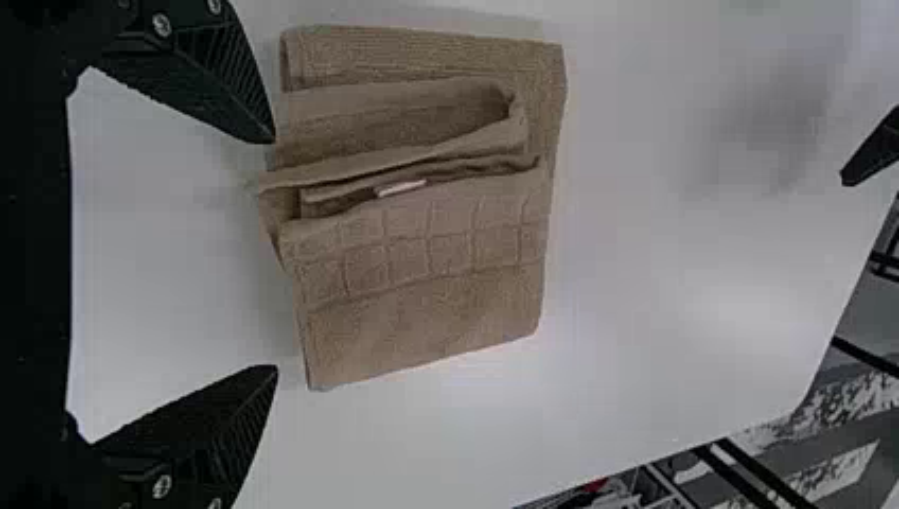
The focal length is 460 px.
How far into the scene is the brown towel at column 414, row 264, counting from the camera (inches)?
11.7 inches
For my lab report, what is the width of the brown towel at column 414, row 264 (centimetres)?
18.2 centimetres
